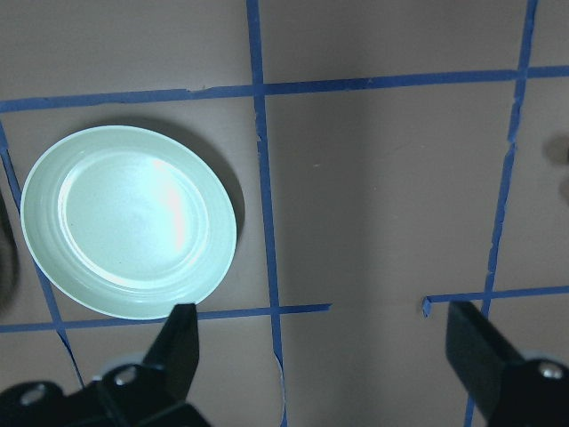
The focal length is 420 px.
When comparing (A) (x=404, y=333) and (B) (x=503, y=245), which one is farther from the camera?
(A) (x=404, y=333)

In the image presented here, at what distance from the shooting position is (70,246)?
0.408 metres

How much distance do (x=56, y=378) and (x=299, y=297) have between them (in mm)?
301

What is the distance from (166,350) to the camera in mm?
112

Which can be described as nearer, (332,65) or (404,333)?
(332,65)

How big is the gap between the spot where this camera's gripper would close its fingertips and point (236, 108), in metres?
0.259

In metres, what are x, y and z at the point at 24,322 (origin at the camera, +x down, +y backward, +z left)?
(0.120, -0.451, 0.291)

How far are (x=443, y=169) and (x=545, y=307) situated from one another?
0.218 m

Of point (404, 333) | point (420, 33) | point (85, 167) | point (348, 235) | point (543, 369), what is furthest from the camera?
point (404, 333)

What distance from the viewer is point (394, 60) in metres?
0.365

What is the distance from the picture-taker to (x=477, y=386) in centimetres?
12.0

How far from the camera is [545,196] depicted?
1.379 feet

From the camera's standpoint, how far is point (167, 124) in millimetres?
377

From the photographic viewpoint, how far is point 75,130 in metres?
0.375

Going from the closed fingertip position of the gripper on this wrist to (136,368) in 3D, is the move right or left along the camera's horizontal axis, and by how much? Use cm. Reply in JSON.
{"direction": "left", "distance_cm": 5.0}

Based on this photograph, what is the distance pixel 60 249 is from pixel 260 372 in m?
0.256

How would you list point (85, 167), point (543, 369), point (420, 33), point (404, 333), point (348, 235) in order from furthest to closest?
point (404, 333) > point (348, 235) > point (85, 167) > point (420, 33) > point (543, 369)

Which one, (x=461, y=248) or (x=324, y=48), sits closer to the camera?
(x=324, y=48)

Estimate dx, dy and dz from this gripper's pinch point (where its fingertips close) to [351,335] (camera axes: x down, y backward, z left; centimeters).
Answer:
(10.2, -31.5, -5.7)

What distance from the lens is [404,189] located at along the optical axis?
1.344ft

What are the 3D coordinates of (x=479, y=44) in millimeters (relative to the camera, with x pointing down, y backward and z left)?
(-147, -363, -165)

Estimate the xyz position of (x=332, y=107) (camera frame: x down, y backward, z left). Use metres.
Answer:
(-0.096, -0.377, -0.037)

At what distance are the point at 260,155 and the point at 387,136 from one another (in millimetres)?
120

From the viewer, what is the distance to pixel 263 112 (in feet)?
1.235

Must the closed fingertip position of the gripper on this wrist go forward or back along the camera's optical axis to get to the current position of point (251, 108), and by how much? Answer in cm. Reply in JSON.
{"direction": "forward", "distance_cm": 21.5}

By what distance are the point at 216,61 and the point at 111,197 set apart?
16.1 cm

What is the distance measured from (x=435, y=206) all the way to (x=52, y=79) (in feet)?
1.223
